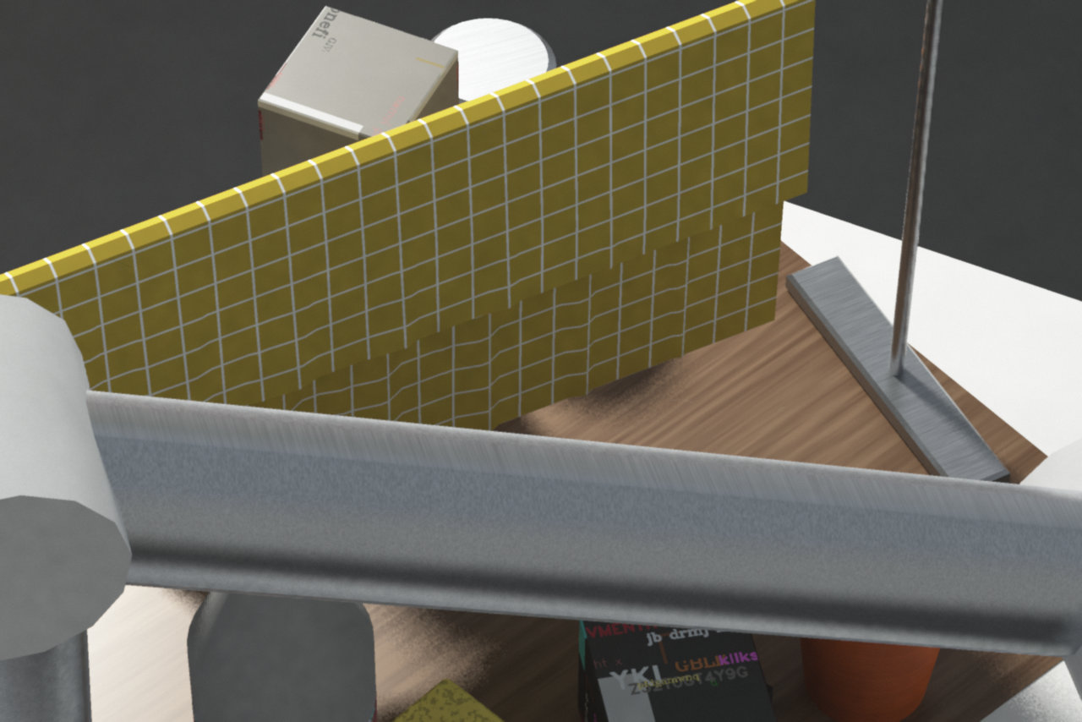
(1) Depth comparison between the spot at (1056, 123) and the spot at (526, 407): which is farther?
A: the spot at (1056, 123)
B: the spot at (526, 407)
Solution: A: the spot at (1056, 123)
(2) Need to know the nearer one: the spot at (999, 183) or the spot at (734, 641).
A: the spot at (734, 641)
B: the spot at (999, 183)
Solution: A: the spot at (734, 641)
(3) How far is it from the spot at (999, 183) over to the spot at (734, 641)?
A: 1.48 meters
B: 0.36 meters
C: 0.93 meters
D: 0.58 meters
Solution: A: 1.48 meters
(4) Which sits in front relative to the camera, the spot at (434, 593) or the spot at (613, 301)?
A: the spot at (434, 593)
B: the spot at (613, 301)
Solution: A: the spot at (434, 593)
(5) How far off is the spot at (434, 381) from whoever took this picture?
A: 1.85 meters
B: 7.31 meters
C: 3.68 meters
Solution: A: 1.85 meters
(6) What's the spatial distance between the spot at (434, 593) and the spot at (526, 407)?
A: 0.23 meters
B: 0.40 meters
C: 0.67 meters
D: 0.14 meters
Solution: C: 0.67 meters
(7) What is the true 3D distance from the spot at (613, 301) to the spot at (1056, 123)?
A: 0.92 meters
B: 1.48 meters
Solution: B: 1.48 meters
